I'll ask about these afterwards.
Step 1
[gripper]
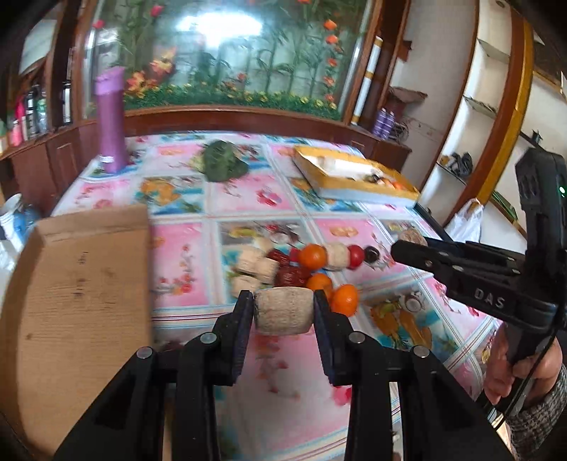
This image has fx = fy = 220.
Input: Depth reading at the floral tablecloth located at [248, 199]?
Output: 348 millimetres
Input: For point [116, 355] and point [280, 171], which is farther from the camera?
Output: Point [280, 171]
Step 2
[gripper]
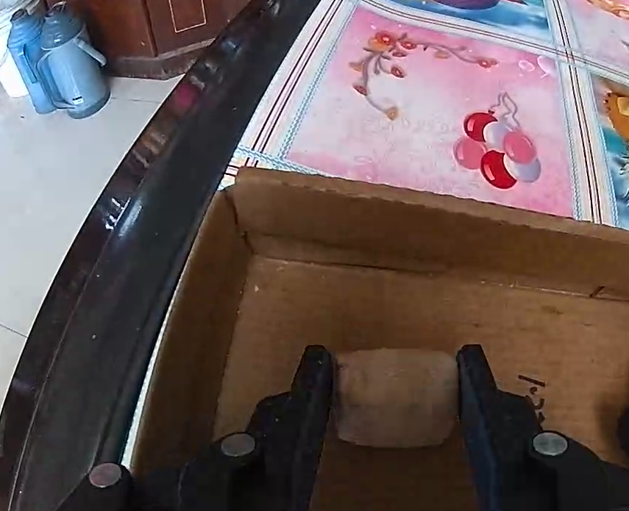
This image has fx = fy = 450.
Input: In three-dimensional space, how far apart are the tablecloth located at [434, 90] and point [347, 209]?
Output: 112 millimetres
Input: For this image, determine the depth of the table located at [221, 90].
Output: 197 millimetres
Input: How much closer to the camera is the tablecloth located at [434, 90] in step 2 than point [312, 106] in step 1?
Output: 1043 millimetres
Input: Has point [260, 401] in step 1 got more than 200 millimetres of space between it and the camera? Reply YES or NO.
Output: NO
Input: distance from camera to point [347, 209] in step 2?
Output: 128 millimetres
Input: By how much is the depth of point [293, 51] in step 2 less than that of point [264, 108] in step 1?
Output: 952 millimetres
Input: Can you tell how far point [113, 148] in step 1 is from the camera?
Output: 313 millimetres
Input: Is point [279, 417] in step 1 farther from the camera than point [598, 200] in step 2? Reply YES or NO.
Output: NO
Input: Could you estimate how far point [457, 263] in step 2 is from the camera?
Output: 139 millimetres
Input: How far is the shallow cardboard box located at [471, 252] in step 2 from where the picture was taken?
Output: 134 millimetres
